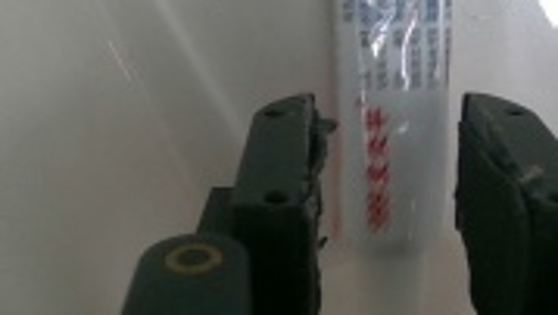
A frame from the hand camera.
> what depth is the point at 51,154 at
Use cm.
It's 15.5 centimeters away.
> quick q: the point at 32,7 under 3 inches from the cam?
nope
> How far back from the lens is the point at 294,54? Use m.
The depth is 0.143 meters.
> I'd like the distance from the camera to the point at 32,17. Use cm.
Maybe 14.3 centimeters.
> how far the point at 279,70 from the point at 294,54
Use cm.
I get 0.5 centimeters.
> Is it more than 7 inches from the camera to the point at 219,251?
nope
